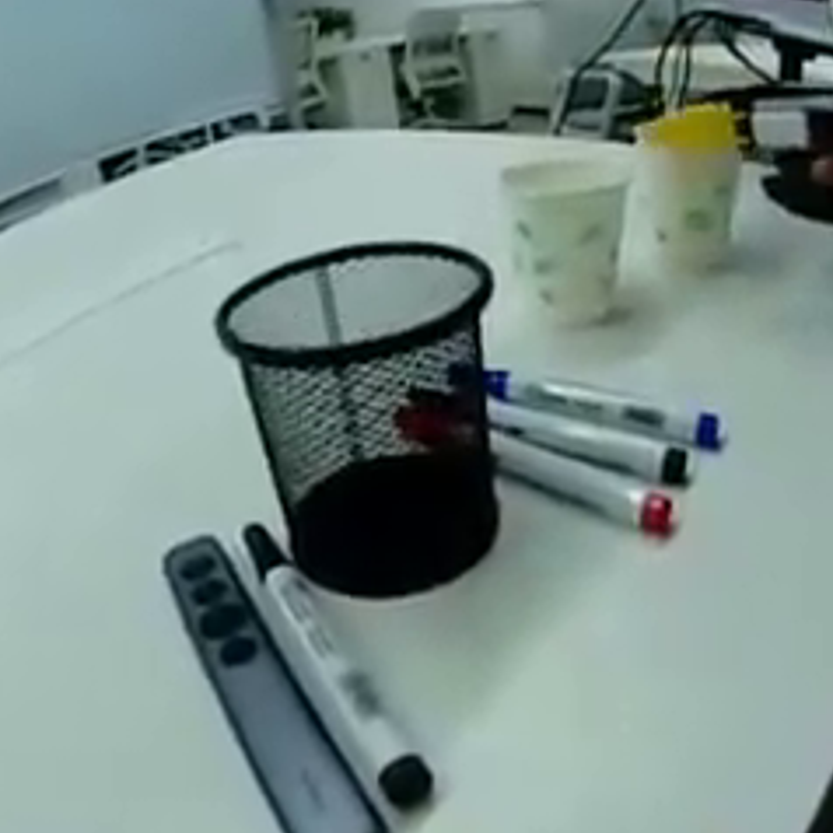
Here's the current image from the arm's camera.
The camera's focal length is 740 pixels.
[request] Hey, how wide's the pen holder at 362,512?
A: 33 millimetres
B: 72 millimetres
[reply] B
[request] How long is the pen holder at 362,512 at its longest point?
A: 258 millimetres
B: 524 millimetres
C: 127 millimetres
D: 62 millimetres
[reply] C
